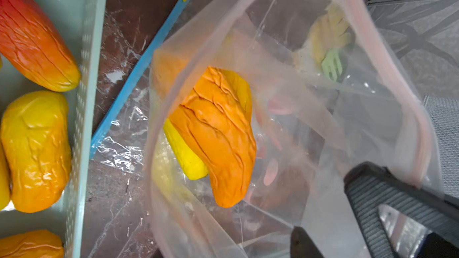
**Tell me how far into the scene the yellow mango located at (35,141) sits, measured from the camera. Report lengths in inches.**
Roughly 8.3 in

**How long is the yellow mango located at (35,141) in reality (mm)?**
Roughly 113 mm

